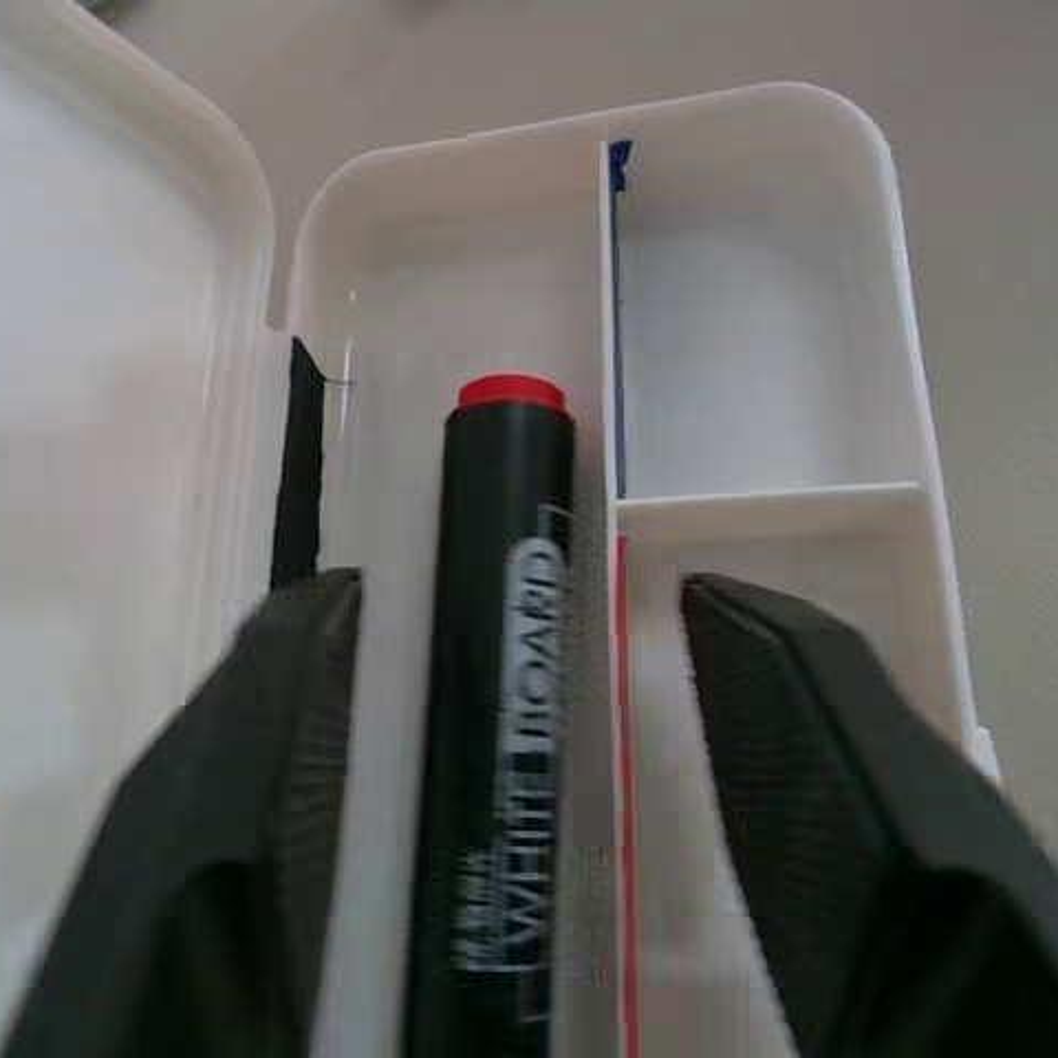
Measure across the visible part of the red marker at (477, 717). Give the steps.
True span ~ 1.7 cm
Edge pixels: (427, 715), (561, 721)
Span in pixels = sqrt((561 - 427)**2 + (721 - 715)**2) = 134 px
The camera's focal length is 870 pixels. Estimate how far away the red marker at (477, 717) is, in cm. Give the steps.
Depth = focal length * true span / span in pixels = 870 * 1.7 / 134 = 11.0 cm
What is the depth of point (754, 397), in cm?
12.4
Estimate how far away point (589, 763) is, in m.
0.116
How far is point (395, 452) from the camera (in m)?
0.137
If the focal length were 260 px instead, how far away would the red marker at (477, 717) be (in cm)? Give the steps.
Depth = focal length * true span / span in pixels = 260 * 1.7 / 134 = 3.3 cm
